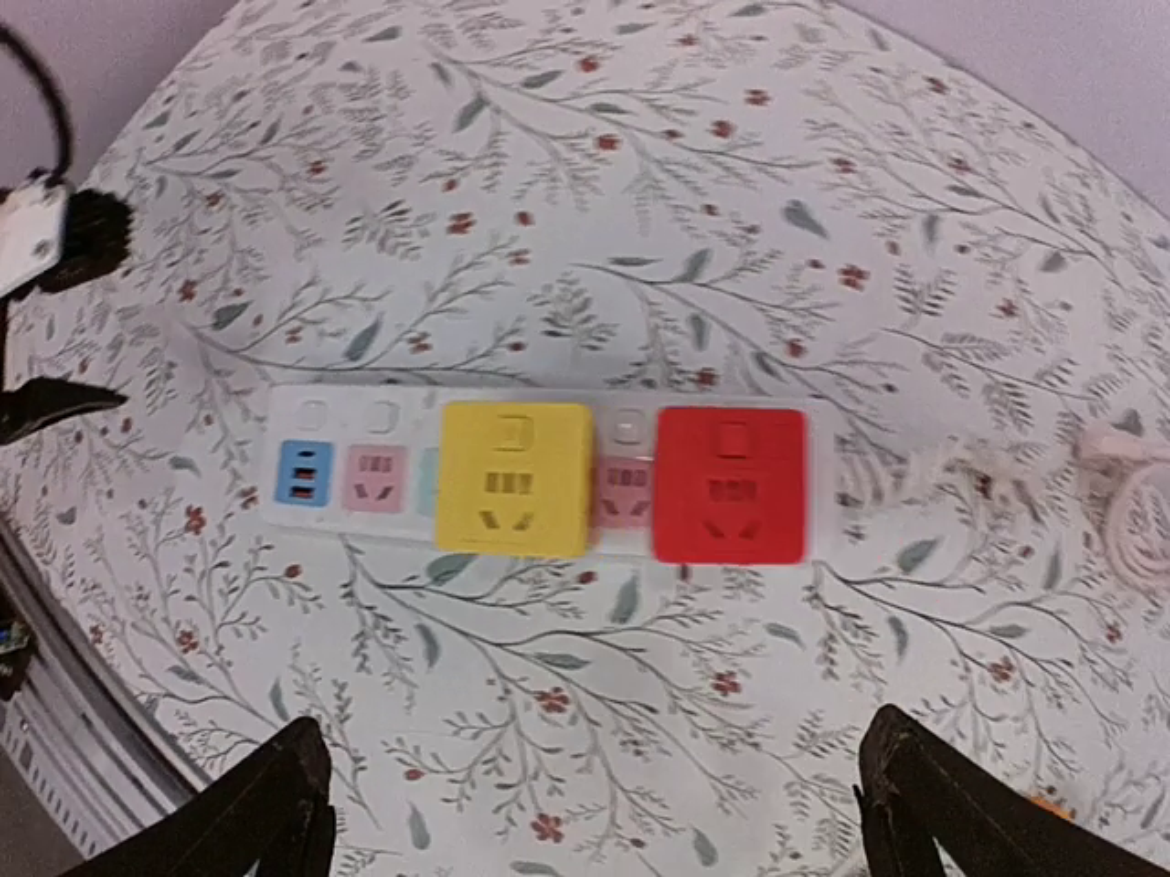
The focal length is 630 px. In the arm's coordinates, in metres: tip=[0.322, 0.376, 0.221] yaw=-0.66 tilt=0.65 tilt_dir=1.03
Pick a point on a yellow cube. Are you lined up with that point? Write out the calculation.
Yellow cube: pixel (514, 457)
Going straight down, the gripper lands at: (633, 628)
Offset right in the picture ≈ -0.041 m
Offset up in the picture ≈ 0.074 m
Picture right, in the arm's axes = (cos(yaw), sin(yaw)) = (cos(-0.66), sin(-0.66)) = (0.790, -0.613)
Picture up, in the arm's axes = (-sin(yaw), cos(yaw)) = (0.613, 0.790)
Move = offset right × picture right + offset up × picture up = -0.041 × (0.790, -0.613) + 0.074 × (0.613, 0.790) = (0.013, 0.084) m
Goal = tip + move = (0.322, 0.376) + (0.013, 0.084) = (0.335, 0.460) m
Distance to move = √(0.013² + 0.084²) = 0.085 m
Lined up (within 0.02 m)? 0.085 ≥ 0.02, so no
